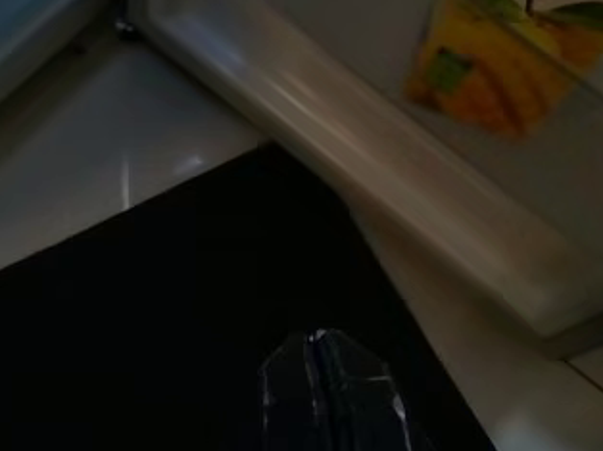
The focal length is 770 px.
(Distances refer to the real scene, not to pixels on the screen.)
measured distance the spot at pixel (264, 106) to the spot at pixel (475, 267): 0.24 m
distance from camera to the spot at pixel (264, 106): 0.70 m
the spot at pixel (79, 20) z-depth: 0.72 m
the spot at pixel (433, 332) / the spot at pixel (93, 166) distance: 0.36 m
